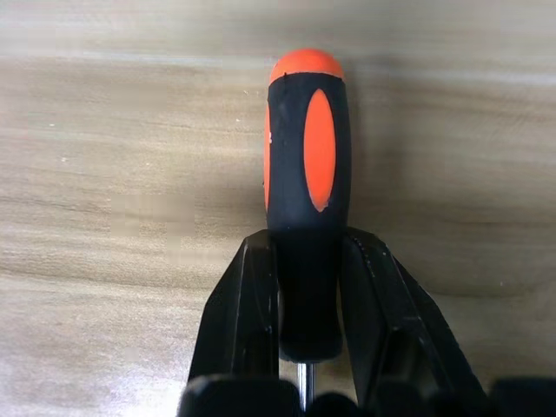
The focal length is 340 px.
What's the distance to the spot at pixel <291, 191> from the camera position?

8.7 cm

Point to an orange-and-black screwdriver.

<306, 165>

